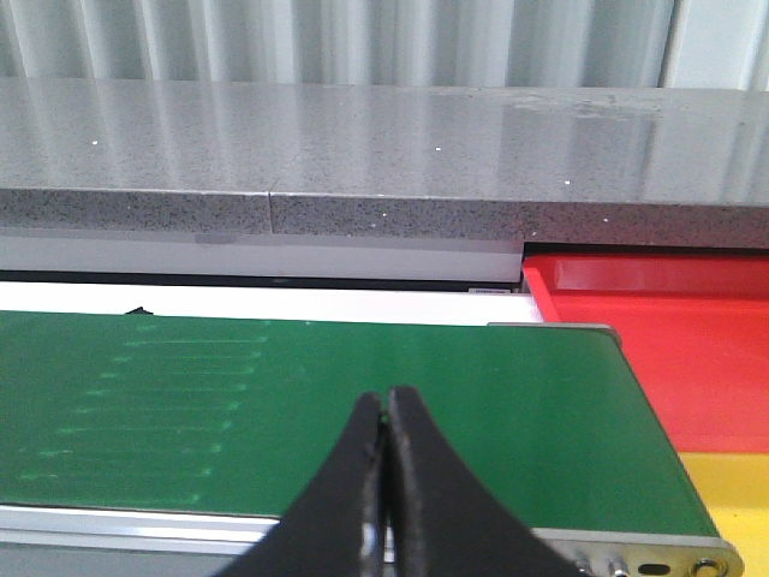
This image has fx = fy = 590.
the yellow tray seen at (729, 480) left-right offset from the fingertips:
right by 183 mm
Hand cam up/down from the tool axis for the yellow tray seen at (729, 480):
down
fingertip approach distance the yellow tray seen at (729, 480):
164 mm
